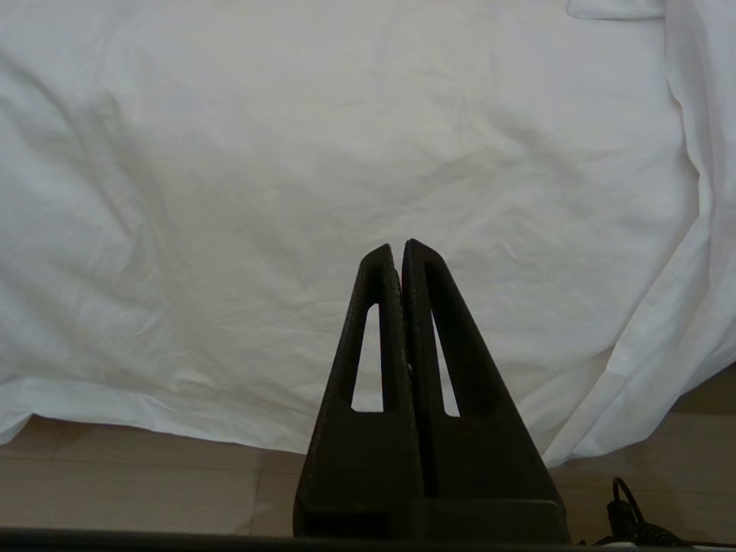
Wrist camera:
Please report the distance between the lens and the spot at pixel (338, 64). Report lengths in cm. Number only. 39.2
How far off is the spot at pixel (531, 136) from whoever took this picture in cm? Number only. 38.0
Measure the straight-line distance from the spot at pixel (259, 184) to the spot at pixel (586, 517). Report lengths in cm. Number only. 68.6
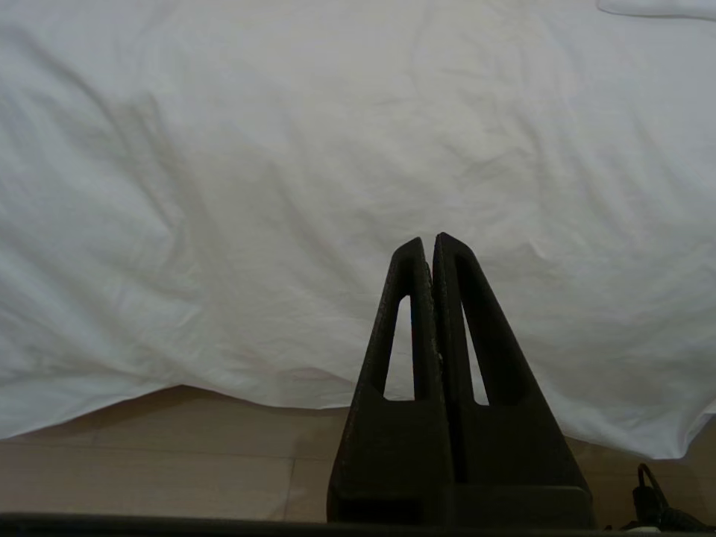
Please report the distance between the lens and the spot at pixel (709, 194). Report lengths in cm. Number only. 35.1
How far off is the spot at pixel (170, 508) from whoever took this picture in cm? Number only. 76.2
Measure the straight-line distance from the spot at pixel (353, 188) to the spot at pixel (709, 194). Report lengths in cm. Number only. 27.0
